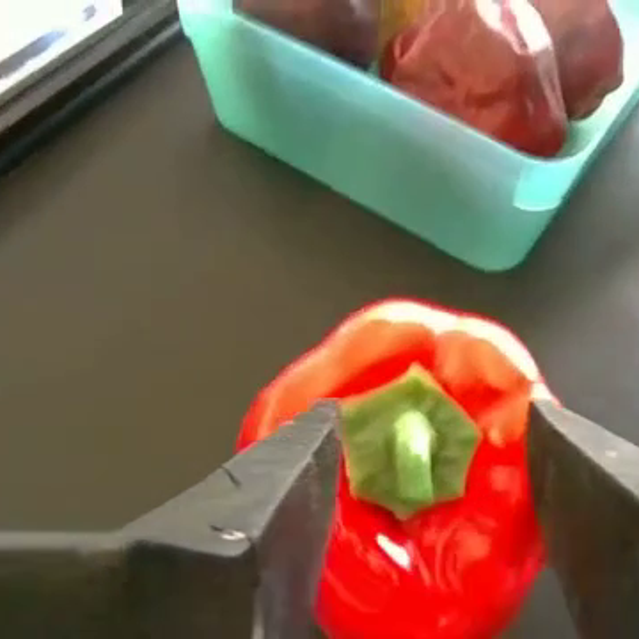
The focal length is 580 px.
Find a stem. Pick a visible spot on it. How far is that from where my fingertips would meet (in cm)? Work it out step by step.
Where the fingertips would meet: pixel (436, 426), depth ≈ 11.0 cm
Stem: pixel (410, 425), depth ≈ 10.9 cm
Forward = object depth - fingertip depth = 10.9 - 11.0 = -0.1 cm
Right of the fingertips ≈ -0.5 cm
Down from the fingertips ≈ 0.0 cm
Distance = √(forward² + right² + down²) = √((-0.1)² + (-0.5)² + 0.0²) = 0.5 cm
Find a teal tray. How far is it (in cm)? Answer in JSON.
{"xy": [471, 194], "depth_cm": 21.3}
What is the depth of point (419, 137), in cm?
20.9
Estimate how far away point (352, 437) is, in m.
0.111
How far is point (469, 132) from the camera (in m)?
0.195
